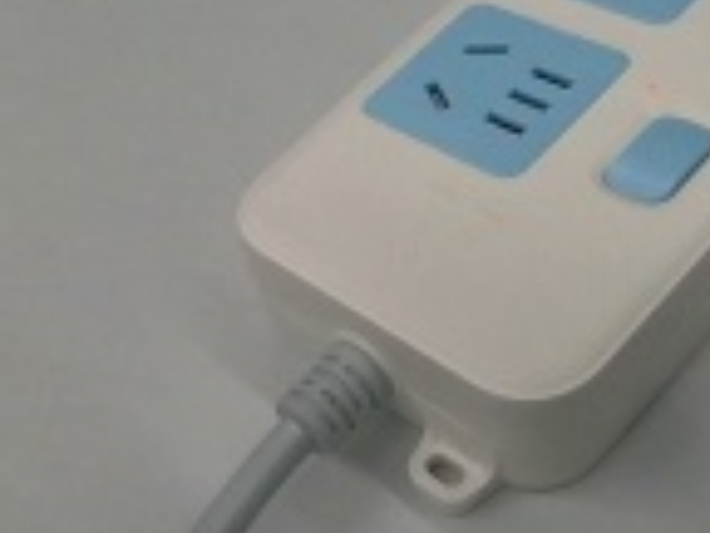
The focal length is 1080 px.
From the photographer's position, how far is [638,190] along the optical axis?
17.5 cm

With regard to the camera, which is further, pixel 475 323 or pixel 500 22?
pixel 500 22

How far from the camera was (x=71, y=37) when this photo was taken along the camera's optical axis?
280mm

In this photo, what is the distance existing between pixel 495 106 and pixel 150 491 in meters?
0.09

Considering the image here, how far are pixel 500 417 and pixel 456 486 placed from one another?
2.2 cm

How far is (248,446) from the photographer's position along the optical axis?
190 mm

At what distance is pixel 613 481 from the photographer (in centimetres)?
17.5

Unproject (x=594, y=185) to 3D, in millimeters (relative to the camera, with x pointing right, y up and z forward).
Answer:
(37, 12, 177)

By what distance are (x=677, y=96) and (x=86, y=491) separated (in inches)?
4.80

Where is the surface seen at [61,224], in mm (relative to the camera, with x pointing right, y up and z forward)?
(-66, 9, 236)

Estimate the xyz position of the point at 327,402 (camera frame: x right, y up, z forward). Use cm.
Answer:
(-0.5, -2.2, 17.0)

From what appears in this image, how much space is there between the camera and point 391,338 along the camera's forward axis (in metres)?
0.17

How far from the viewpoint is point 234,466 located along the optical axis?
188 mm

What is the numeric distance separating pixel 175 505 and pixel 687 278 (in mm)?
92

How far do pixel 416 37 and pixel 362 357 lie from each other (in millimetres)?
68

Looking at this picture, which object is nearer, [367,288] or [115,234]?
[367,288]

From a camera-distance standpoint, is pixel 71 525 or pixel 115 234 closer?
pixel 71 525

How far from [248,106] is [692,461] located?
0.13m

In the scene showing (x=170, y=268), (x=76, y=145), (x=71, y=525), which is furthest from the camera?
(x=76, y=145)

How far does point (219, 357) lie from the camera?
204 millimetres

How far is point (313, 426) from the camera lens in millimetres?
170

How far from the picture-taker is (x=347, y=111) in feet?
0.65

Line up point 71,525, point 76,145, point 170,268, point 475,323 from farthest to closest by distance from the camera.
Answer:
1. point 76,145
2. point 170,268
3. point 71,525
4. point 475,323
